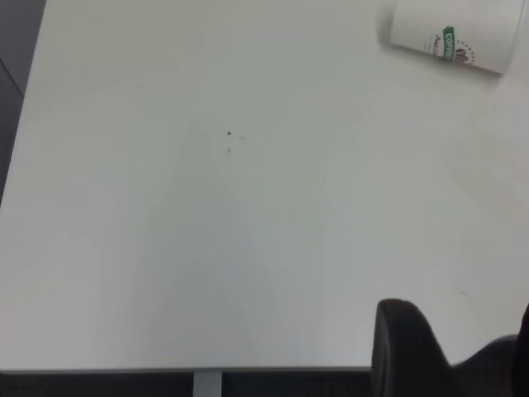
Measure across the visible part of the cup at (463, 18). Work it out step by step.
Physical size ≈ 11.8 cm
Endpoints: (396, 3), (517, 30)
Size in pixels = √((517 - 396)² + (30 - 3)²) = 124 px
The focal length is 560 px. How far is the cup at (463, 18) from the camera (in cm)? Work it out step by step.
Distance from the camera = focal length · physical size / size in pixels = 560 · 11.8 / 124 = 53.3 cm
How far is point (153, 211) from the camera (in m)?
0.542
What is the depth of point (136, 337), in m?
0.491
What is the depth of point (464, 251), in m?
0.514
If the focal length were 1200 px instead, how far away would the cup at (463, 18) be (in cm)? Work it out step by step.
Distance from the camera = focal length · physical size / size in pixels = 1200 · 11.8 / 124 = 114.2 cm
